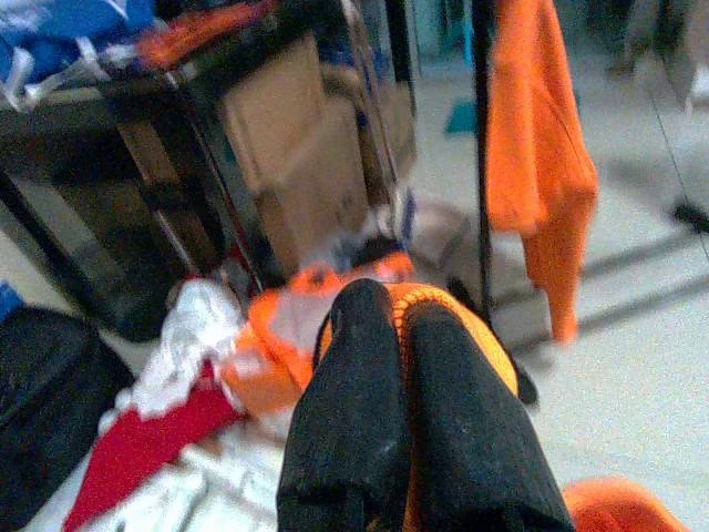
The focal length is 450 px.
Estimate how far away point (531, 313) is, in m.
0.985
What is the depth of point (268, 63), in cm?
91.2
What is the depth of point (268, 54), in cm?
90.1
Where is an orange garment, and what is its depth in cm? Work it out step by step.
Location: (543, 187)
Edge pixels: (486, 170), (595, 170)
Size in pixels = 595 - 486 = 109 px
Physical size: about 14.7 cm
Depth = focal length * physical size / size in pixels = 450 * 14.7 / 109 = 60.7 cm
